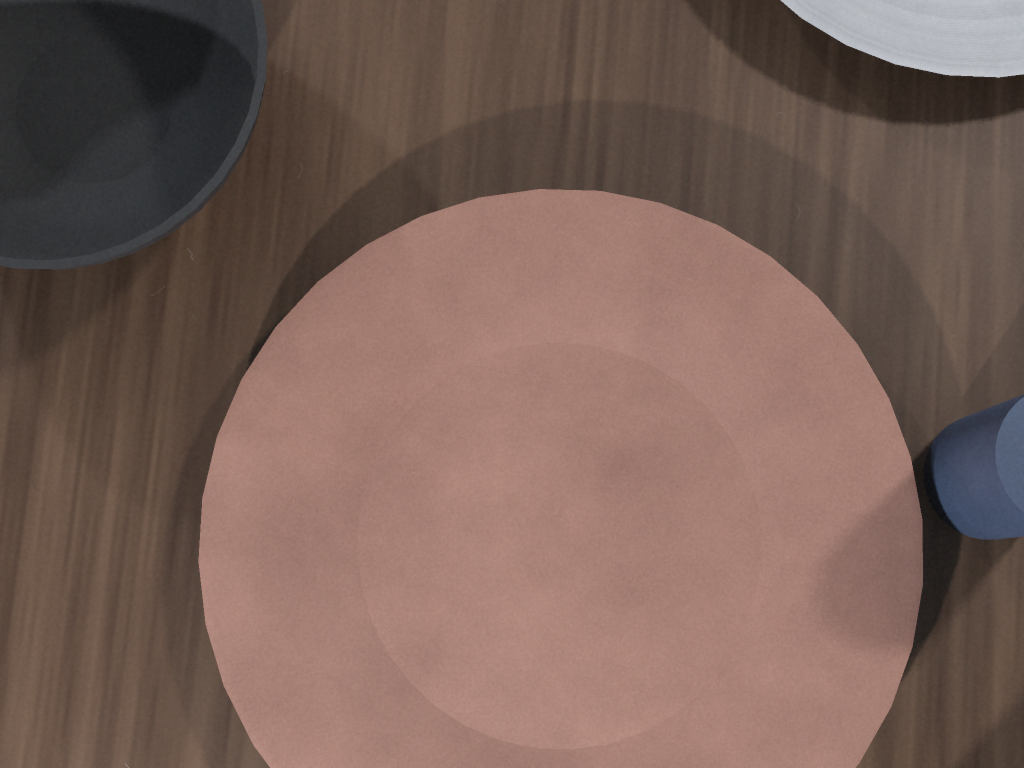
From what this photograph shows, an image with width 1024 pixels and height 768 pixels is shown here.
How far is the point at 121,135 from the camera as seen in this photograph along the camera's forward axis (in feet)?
1.709

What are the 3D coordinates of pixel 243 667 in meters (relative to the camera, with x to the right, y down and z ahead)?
(-0.090, 0.095, 0.481)

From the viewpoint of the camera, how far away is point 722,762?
483 millimetres

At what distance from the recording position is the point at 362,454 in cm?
50.3

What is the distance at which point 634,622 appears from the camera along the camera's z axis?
496 mm

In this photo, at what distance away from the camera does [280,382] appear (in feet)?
1.625

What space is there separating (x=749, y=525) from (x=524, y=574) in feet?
0.263

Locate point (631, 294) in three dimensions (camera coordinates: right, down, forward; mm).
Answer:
(42, -31, 506)

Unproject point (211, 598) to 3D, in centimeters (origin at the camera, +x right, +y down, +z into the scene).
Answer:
(-10.1, 7.2, 48.3)

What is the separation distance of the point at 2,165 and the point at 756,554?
30.2 centimetres

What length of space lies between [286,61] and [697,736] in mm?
282

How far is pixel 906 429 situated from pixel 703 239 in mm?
99

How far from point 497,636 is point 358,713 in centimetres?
5.4

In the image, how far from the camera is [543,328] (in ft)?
1.670

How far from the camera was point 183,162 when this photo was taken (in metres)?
0.516

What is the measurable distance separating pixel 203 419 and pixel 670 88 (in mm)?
207

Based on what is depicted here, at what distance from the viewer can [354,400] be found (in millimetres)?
502

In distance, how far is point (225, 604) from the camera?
0.483 metres
